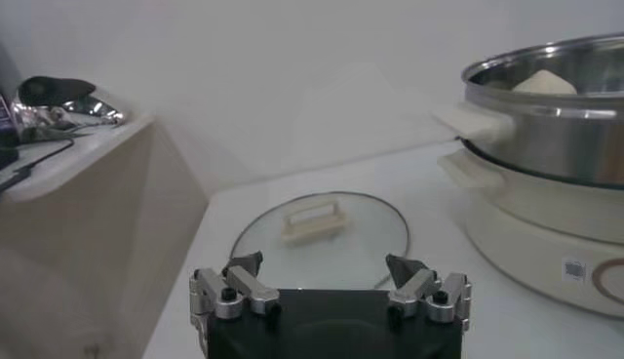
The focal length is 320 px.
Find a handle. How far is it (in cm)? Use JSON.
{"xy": [480, 124], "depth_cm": 29.8}
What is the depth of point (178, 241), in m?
0.808
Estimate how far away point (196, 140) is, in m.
0.700
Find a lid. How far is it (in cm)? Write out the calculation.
Pixel: (326, 237)
Opposite edges: (237, 239), (409, 241)
Span in the image = sqrt((409 - 237)^2 + (241 - 239)^2) = 172 px
Physical span: about 28.1 cm
Distance from the camera = focal length * physical span / span in the image = 320 * 28.1 / 172 = 52.3 cm
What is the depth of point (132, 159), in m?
0.706
